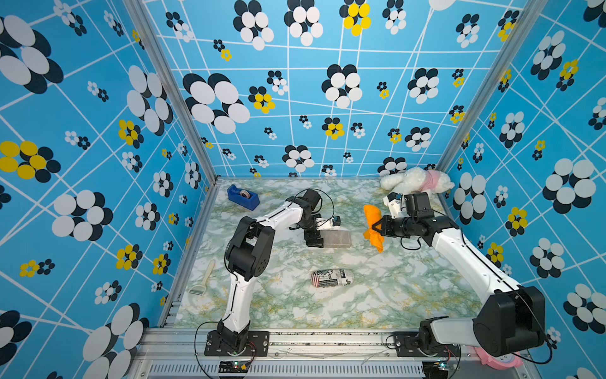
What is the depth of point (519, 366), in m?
0.71
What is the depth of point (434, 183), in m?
1.08
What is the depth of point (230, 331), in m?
0.64
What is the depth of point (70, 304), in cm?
54.1
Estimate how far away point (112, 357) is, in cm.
65.0
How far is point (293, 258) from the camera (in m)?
0.95
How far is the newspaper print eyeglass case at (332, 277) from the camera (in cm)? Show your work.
Physical span ≈ 15.5 cm
Edges: (311, 279), (352, 275)
Span in pixels = √((352 − 311)² + (279 − 275)²) = 41 px
Focal length ≈ 230 px
Depth = focal length × physical span / span in pixels = 230 × 15.5 / 41 = 87.0 cm
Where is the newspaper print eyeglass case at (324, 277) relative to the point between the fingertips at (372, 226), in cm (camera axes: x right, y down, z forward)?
-17.2, 19.1, 2.1
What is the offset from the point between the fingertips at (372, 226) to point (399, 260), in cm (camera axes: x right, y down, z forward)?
13.5, 14.7, 10.3
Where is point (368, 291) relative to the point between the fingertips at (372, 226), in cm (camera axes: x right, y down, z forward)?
-0.9, 24.1, 2.4
